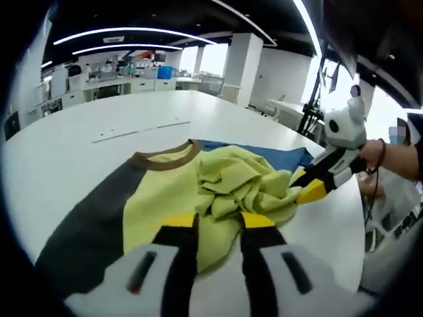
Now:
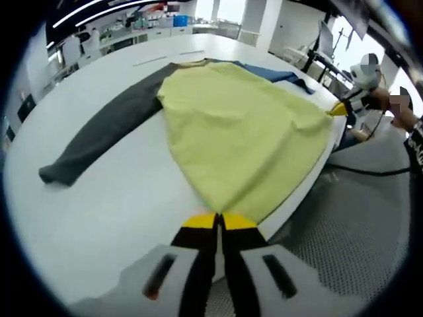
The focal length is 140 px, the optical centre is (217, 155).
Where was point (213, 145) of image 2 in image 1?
out of view
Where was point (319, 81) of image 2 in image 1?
[305, 132]
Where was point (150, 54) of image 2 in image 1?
[118, 119]
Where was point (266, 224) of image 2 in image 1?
out of view
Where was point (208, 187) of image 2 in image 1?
out of view
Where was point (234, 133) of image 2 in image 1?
out of view
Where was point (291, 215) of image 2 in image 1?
out of view
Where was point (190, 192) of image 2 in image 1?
out of view
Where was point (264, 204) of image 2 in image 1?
out of view
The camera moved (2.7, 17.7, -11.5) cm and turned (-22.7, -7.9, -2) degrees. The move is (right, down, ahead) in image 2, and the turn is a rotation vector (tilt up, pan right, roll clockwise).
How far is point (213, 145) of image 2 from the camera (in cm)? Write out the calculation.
Same point in image 1: out of view, so can't triangulate
Depth ≈ 18.9 cm
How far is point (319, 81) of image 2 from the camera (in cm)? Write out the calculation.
Same point in image 1: (305, 132)
Lens distortion: too large to triangulate
Depth ≈ 130.2 cm
